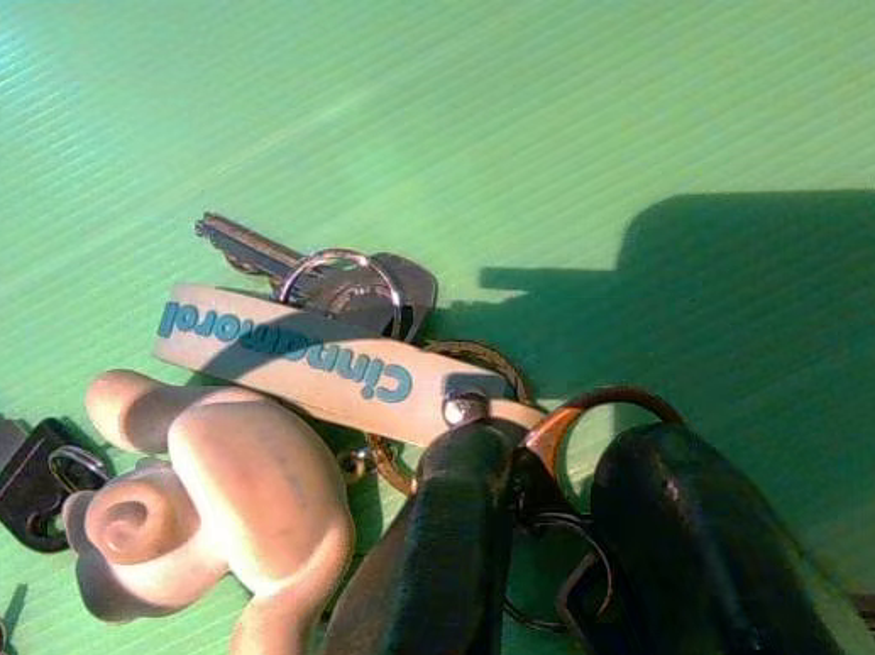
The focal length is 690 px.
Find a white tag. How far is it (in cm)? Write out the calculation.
Pixel: (361, 381)
Endpoints: (311, 414), (341, 322)
Span in pixels = √((341 − 311)² + (414 − 322)²) = 97 px
True span ≈ 1.6 cm
Distance = focal length × true span / span in pixels = 690 × 1.6 / 97 = 11.4 cm
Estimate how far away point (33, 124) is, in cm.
14.8
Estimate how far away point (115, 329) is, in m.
0.136
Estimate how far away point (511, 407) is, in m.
0.110
